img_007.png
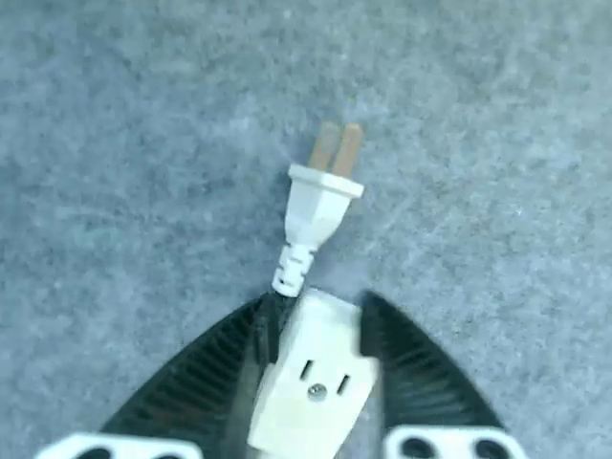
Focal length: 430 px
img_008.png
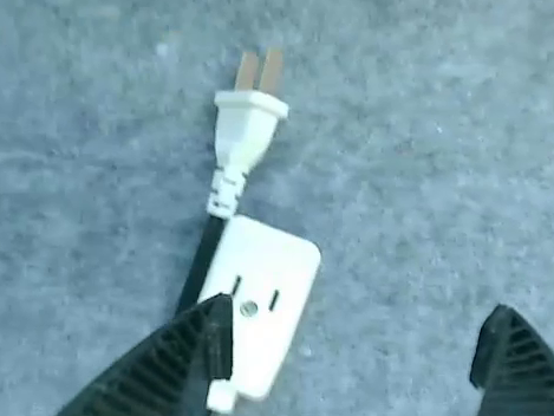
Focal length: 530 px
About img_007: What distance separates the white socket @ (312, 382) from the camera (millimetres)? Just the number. 125
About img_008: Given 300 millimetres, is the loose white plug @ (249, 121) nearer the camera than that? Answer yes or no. Yes.
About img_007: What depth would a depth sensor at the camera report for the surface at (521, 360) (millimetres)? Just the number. 146
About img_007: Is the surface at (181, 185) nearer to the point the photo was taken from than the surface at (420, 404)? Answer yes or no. No.
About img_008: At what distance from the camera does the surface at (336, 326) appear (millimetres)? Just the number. 176
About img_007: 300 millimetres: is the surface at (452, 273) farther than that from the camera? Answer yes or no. No.
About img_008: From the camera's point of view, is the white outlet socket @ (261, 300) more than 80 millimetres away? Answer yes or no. Yes.
